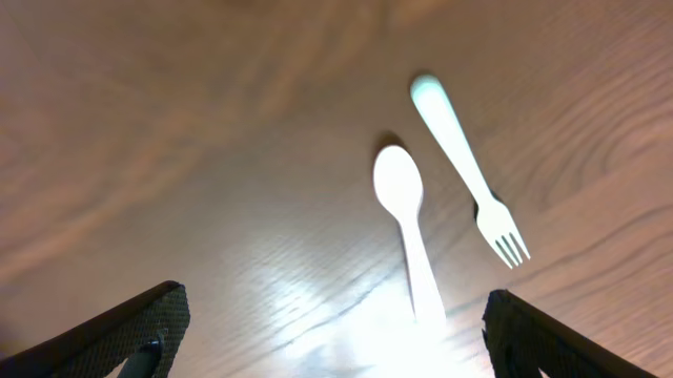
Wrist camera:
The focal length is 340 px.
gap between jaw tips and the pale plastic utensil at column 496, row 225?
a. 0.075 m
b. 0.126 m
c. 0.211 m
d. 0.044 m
c. 0.211 m
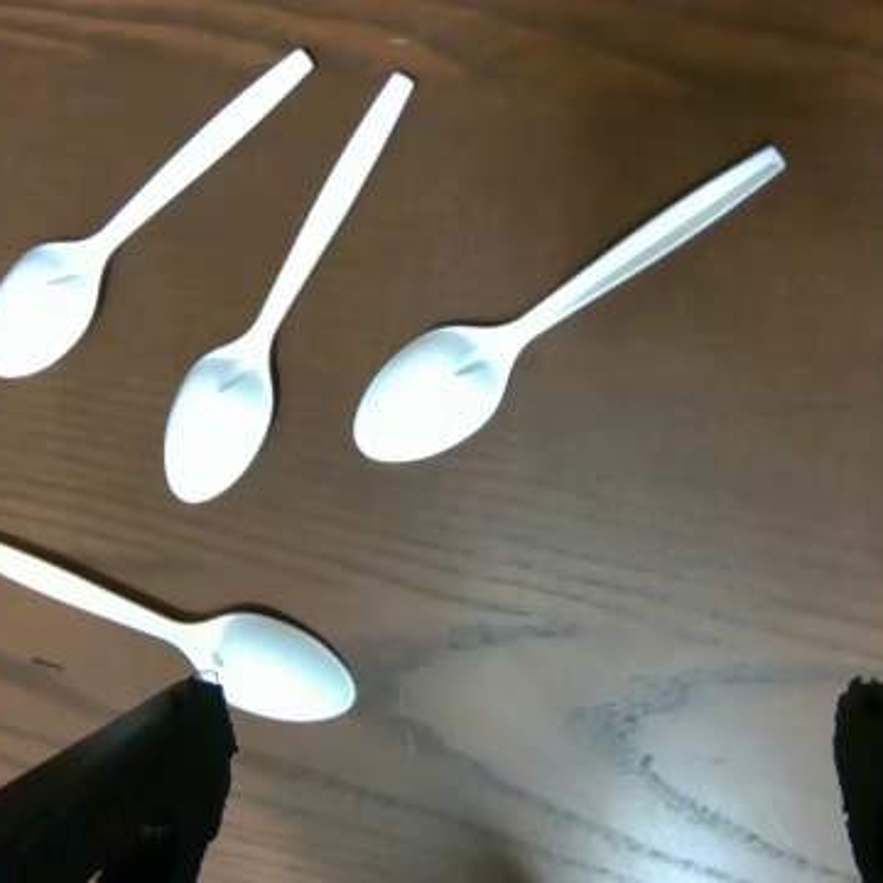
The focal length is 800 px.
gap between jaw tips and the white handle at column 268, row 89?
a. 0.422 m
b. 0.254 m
b. 0.254 m
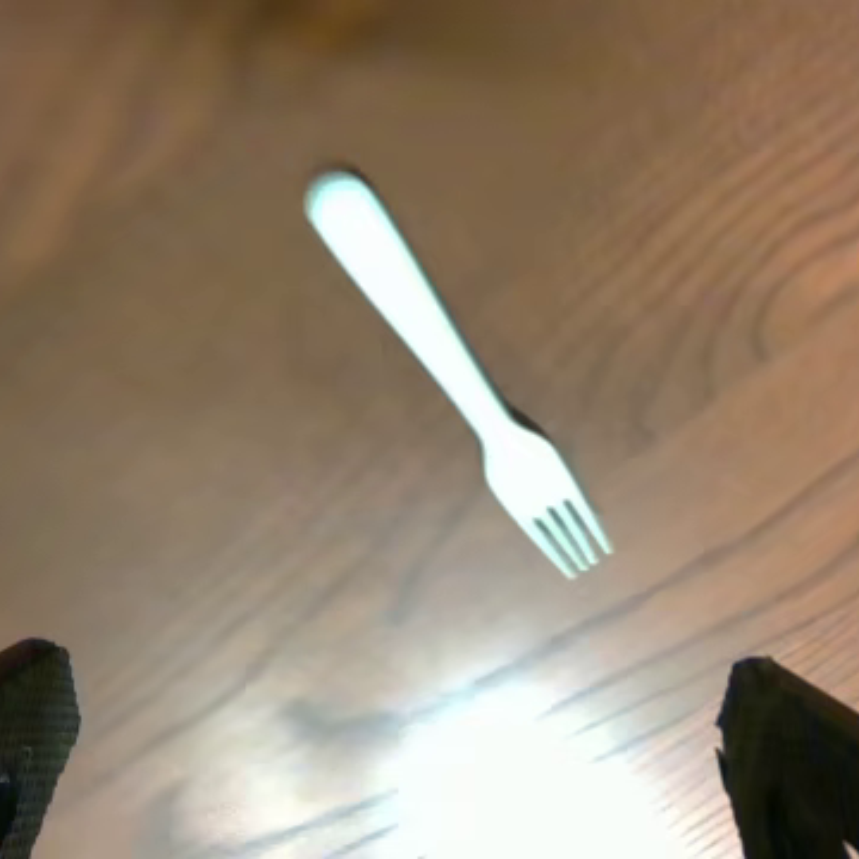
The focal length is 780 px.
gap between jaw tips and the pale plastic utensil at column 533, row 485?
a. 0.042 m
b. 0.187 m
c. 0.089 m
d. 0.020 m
b. 0.187 m
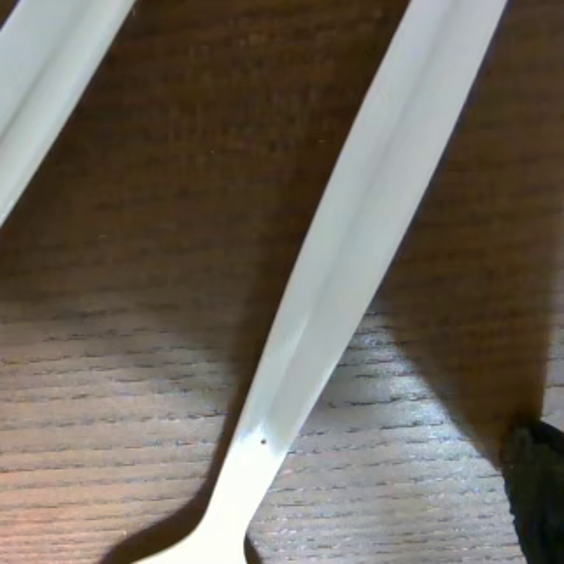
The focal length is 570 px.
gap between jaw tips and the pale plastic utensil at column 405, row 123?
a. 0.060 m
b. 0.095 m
a. 0.060 m
